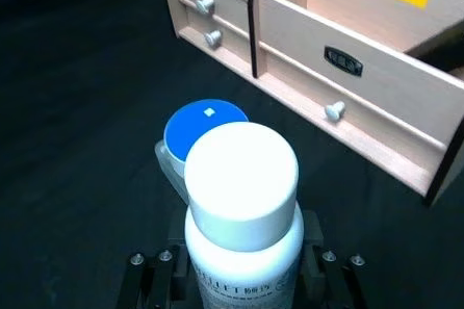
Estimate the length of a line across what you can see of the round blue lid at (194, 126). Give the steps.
Physical size ≈ 5.0 cm
Endpoints: (165, 145), (231, 103)
Size in pixels = √((231 - 165)² + (145 - 103)²) = 78 px
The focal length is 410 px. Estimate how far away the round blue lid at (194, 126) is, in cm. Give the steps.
Depth = focal length × physical size / size in pixels = 410 × 5.0 / 78 = 26.3 cm
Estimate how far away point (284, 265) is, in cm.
13.2
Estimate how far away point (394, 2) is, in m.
0.280
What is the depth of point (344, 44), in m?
0.259
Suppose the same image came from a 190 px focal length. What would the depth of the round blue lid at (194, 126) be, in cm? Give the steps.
Depth = focal length × physical size / size in pixels = 190 × 5.0 / 78 = 12.2 cm
